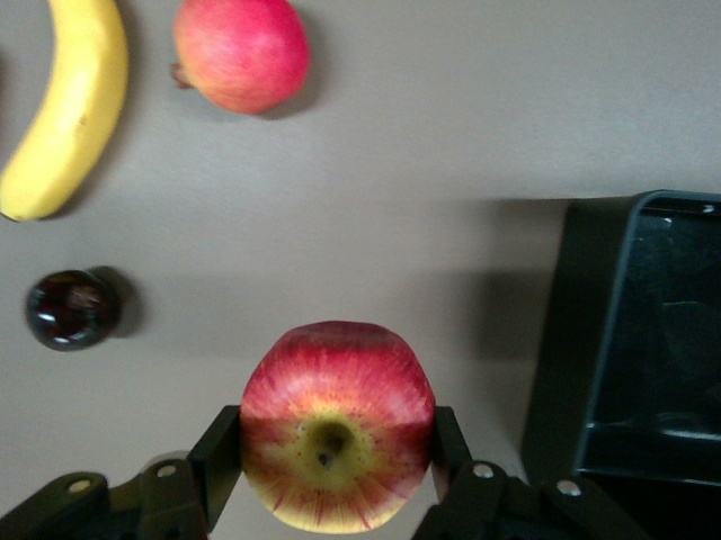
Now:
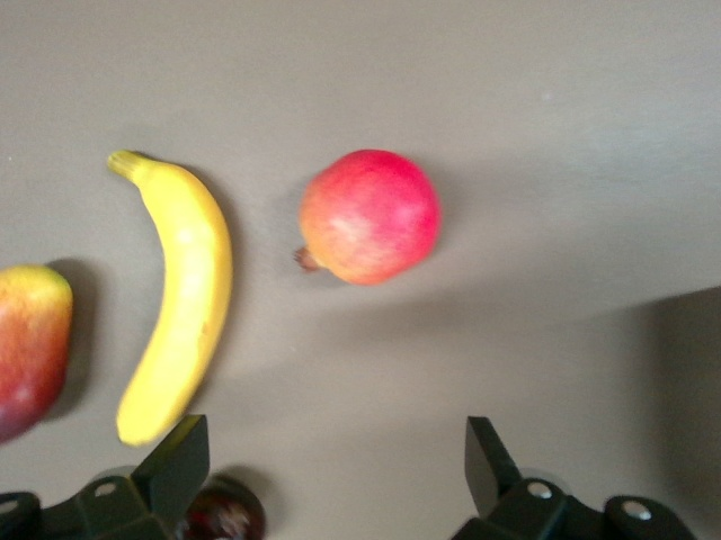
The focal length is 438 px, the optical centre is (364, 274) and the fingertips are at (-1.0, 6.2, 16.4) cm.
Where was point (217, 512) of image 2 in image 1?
[71, 287]
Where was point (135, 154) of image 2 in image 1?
out of view
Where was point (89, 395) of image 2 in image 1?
out of view
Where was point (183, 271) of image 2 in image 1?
[67, 60]
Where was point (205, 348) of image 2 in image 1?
[83, 140]
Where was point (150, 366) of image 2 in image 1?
[29, 144]
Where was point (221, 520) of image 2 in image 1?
[73, 294]
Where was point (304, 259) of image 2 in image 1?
[177, 74]
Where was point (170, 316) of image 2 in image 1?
[52, 100]
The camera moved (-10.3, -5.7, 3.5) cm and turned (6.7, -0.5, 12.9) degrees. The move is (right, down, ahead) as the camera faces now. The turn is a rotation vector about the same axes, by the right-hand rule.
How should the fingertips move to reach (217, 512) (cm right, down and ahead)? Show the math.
In image 1: (71, 287)
Lens distortion: small
With the camera's turn undone = (71, 287) rotated by (-6.7, 0.5, -12.9) degrees = (87, 404)
Disparity in x = 87 - 217 = -130 px
Pixels from centre = 87 - 364 = -277 px
Depth = (focal length * move right - pixels from centre * move ahead) / disparity = (438 * (-10.3) - (-277) * 3.5) / (-130) = (-4511.4 - (-969.5)) / (-130) = -3541.9 / (-130) = 27.2 cm
Right of the camera = (x - centre x) * depth / focal length = (217 - 364) * 27.2 / 438 = -9.1 cm
Down from the camera = (y - centre y) * depth / focal length = (512 - 274) * 27.2 / 438 = 14.8 cm
From the fingertips = (right, down, depth) - fingertips = (-9.1, 14.8, 27.2) - (-1.0, 6.2, 16.4) = (-8.1, 8.6, 10.8) cm
Is that point where the fingertips would close? no
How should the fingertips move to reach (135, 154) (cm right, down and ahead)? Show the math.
In image 1: out of view, so can't triangulate
Depth by eye: about 27.6 cm
Right of the camera: about -14.5 cm
Down from the camera: about -7.7 cm
From the fingertips = (right, down, depth) - fingertips = (-14.5, -7.7, 27.6) - (-1.0, 6.2, 16.4) = (-13.5, -13.9, 11.2) cm
Is that point where the fingertips would close? no
